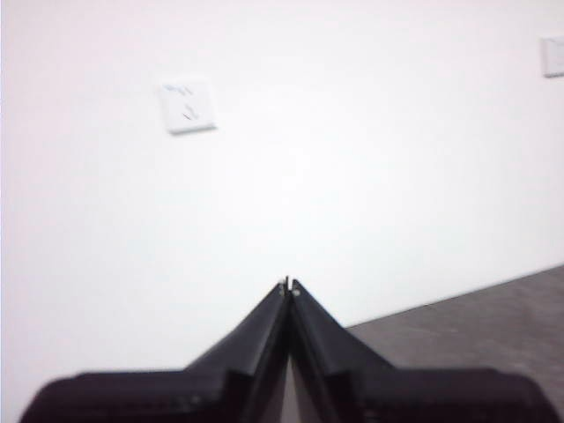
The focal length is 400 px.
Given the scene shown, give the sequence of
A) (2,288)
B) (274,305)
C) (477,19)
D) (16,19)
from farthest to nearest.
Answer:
(477,19) → (2,288) → (16,19) → (274,305)

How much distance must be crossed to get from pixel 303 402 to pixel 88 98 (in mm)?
731

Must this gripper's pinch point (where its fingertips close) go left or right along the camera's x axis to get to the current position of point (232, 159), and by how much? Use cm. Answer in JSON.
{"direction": "left", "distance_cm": 10.8}

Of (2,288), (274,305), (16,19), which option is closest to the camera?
(274,305)

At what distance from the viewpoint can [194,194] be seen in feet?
2.488

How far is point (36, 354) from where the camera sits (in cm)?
72.7

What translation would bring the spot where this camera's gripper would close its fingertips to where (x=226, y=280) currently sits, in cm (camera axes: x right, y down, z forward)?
(-12.4, 11.0, 66.3)

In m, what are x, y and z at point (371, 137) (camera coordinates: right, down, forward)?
(0.172, -0.154, 0.832)

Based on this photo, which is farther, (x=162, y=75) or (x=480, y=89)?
(x=480, y=89)

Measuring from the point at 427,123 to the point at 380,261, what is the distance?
31.3 cm

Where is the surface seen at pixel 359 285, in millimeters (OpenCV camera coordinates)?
(155, 161, 870)

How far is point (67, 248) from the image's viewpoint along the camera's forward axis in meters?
0.715

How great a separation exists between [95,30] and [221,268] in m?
0.476

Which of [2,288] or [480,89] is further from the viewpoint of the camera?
[480,89]

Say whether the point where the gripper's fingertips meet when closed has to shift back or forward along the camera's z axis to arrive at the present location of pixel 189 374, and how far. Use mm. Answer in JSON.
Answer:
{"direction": "back", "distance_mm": 75}

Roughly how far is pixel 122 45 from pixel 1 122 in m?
0.238

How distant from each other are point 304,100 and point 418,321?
0.519 m

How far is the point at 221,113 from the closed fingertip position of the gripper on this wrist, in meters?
0.666

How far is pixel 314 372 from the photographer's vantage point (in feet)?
0.278

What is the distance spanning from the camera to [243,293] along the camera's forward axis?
0.808 meters

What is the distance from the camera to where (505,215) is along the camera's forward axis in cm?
94.0

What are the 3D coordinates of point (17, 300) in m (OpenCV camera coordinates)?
(-0.478, 0.156, 0.706)

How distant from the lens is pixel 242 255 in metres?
0.798

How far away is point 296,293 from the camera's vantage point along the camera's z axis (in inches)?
4.87

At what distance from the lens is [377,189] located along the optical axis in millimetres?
850

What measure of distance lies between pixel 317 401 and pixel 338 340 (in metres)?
0.014

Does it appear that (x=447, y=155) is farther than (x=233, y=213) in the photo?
Yes
